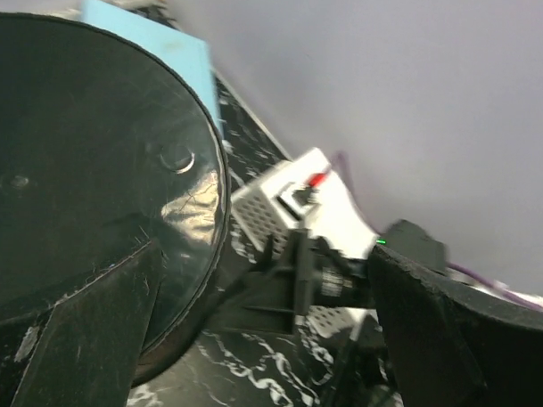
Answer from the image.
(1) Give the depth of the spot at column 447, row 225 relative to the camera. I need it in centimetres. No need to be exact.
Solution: 70 cm, roughly.
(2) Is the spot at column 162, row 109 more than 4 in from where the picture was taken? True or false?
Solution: true
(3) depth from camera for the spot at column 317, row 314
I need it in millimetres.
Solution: Its depth is about 581 mm.
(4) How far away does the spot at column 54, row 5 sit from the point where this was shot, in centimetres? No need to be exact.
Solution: The depth is 54 cm.
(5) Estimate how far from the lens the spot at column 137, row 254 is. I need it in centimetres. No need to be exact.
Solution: I'd say 12 cm.
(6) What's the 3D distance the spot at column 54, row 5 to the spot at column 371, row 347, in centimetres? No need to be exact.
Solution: About 77 cm apart.
